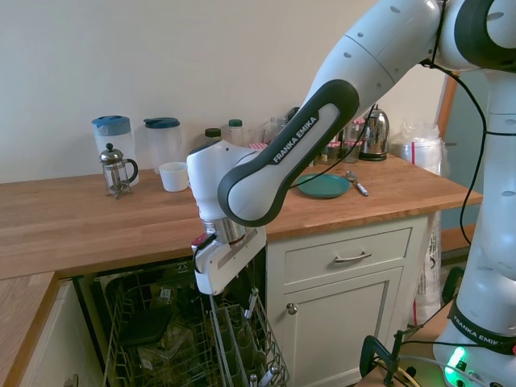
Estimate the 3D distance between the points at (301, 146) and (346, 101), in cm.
8.4
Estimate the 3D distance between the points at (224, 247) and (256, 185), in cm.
18.6
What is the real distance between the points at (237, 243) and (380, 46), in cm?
40.2
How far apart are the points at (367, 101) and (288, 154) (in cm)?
14.0
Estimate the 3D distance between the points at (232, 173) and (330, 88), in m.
0.18
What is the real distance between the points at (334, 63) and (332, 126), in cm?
9.6
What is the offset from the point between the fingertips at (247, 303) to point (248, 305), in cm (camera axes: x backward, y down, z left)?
1.7, -0.2, -0.2
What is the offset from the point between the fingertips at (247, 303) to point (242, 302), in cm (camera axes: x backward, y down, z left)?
1.5, -0.7, 1.1
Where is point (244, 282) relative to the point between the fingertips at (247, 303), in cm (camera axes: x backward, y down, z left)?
1.1, -4.8, 0.6
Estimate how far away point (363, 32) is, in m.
0.45
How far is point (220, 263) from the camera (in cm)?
59.4
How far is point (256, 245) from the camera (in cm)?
69.0
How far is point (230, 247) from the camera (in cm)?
61.5
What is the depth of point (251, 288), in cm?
68.2
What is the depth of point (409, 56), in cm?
44.8
